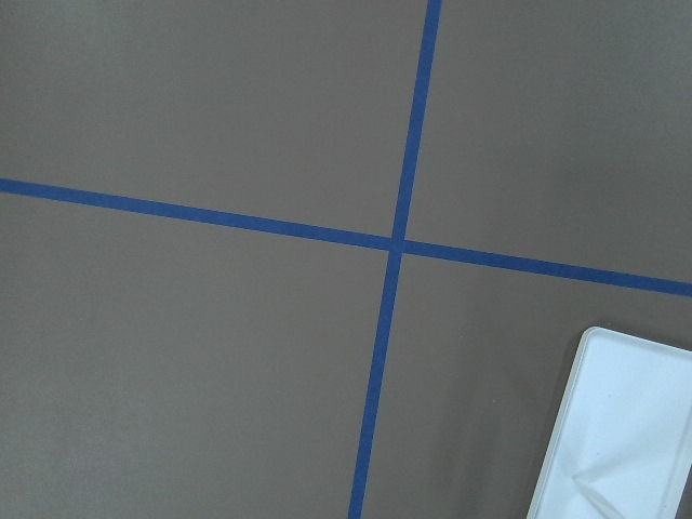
Q1. Range to the point at column 448, row 43 (cm)?
A1. 36.5 cm

Q2. Determine the distance from the point at column 241, row 366 to the point at column 585, row 49. [cm]
A2. 34.5 cm

Q3. Find the depth of the point at column 241, row 366. [cm]
A3. 37.9 cm

Q4. Depth to the point at column 660, row 250, please. [cm]
A4. 37.5 cm

